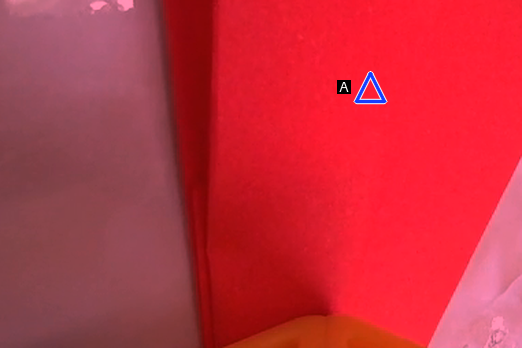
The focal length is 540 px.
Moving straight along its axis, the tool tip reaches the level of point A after 0.6 inches.
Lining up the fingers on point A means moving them 0.3 inches to the right and 1.6 inches up.
